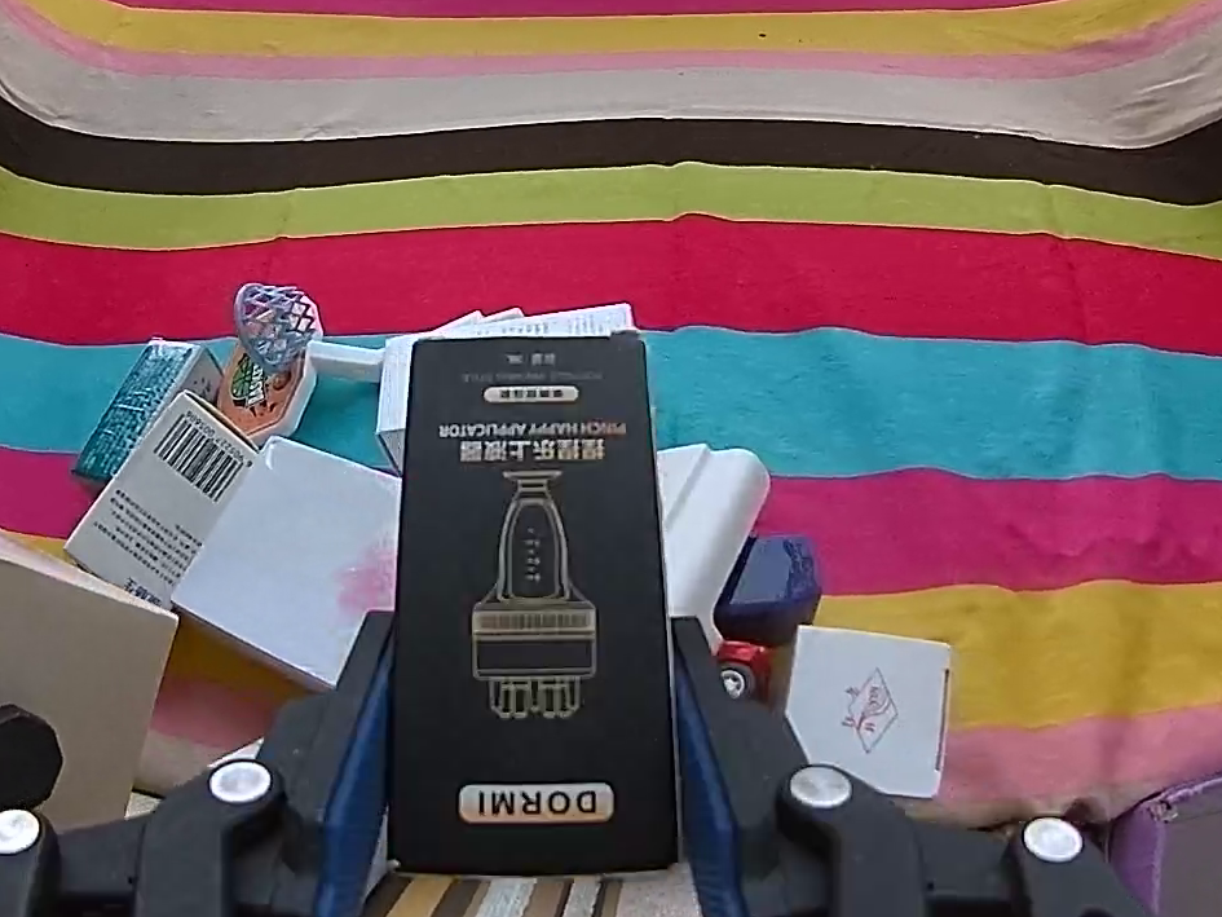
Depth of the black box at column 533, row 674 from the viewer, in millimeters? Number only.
104
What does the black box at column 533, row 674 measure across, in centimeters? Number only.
4
